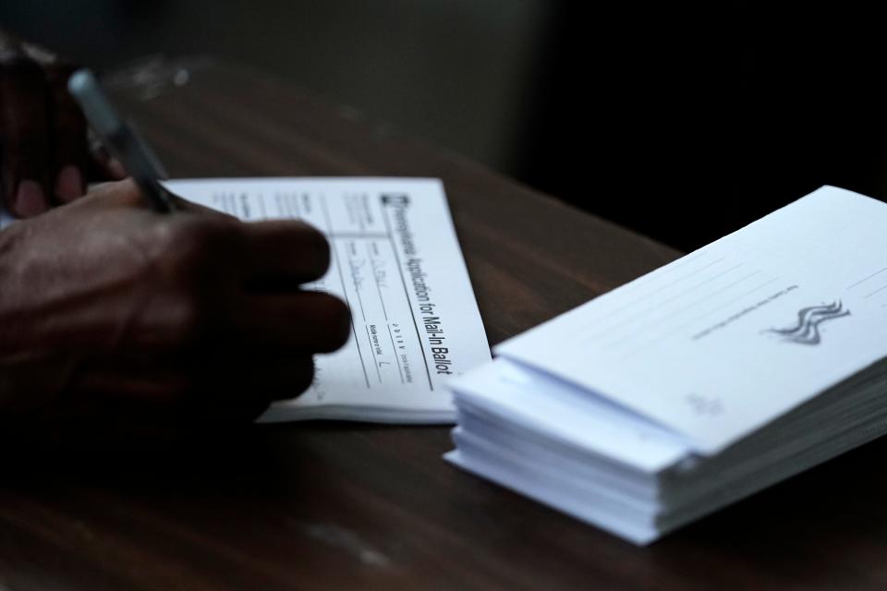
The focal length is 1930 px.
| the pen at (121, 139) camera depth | 102.8 cm. |
